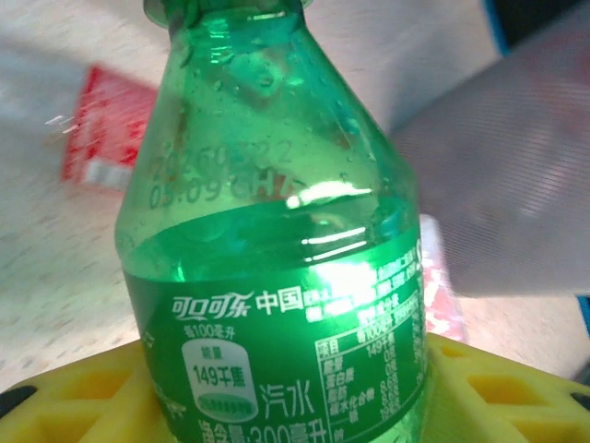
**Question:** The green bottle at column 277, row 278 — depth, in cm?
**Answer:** Roughly 5 centimeters

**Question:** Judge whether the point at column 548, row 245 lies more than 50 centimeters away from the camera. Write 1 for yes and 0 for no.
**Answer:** 0

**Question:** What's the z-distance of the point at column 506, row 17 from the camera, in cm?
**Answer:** Roughly 68 centimeters

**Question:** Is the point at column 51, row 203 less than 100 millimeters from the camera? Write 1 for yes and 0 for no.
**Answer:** 0

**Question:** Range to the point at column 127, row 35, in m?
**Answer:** Roughly 0.24 meters

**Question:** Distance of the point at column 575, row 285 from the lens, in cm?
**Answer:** Roughly 27 centimeters

